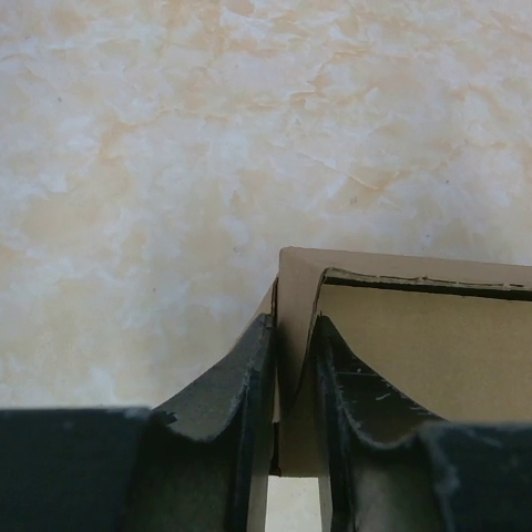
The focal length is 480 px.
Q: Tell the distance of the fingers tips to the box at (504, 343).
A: 76 mm
